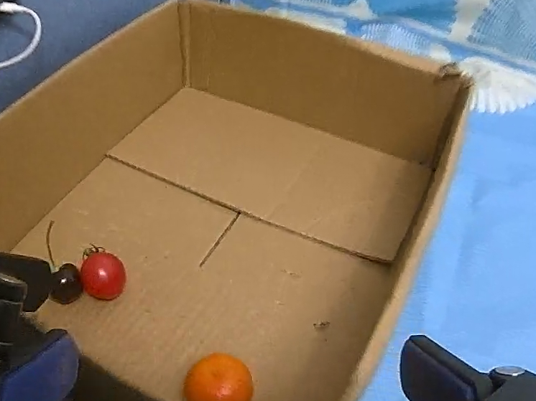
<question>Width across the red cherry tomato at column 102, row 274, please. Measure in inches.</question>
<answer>My estimate is 1.3 in.</answer>
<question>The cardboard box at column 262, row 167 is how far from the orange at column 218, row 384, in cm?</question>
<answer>They're about 22.6 cm apart.</answer>
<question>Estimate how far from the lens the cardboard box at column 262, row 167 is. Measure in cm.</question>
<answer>I'd estimate 46.2 cm.</answer>
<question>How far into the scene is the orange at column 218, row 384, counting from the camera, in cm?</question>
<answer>Estimated at 28.2 cm.</answer>
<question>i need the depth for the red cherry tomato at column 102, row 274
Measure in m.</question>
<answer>Maybe 0.345 m.</answer>
